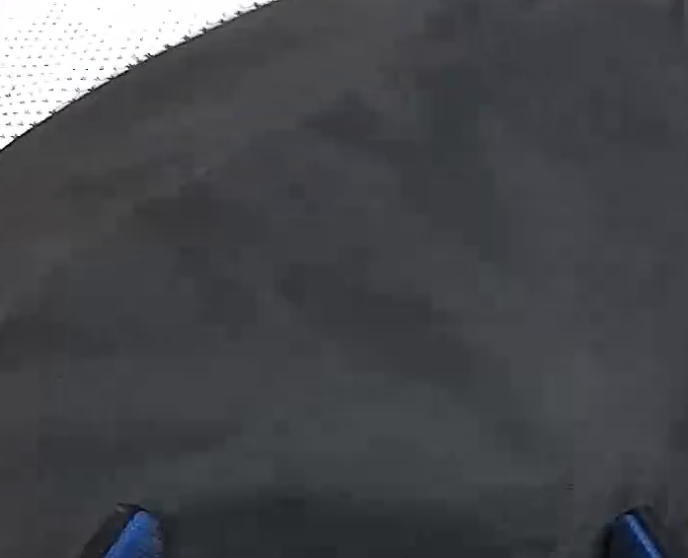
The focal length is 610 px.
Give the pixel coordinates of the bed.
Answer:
(26, 51)

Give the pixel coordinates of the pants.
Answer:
[401, 239]

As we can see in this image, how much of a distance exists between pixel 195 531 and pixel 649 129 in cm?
18.2

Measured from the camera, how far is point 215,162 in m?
0.19

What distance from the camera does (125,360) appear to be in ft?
0.48

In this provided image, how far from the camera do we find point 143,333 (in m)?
0.15

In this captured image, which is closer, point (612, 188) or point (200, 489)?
point (200, 489)

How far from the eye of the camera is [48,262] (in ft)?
0.56

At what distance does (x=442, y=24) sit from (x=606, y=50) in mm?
64

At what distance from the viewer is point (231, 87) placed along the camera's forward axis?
0.691 ft

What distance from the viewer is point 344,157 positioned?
183mm

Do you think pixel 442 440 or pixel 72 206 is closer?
pixel 442 440

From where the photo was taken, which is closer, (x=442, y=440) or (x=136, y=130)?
(x=442, y=440)

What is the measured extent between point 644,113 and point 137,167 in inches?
6.79

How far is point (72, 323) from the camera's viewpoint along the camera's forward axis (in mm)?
155

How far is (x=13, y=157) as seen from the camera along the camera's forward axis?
0.692 feet

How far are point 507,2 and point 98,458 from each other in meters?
0.22

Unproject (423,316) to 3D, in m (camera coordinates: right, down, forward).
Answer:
(0.019, 0.009, 0.144)

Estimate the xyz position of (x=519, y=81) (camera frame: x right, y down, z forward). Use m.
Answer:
(0.060, -0.071, 0.199)
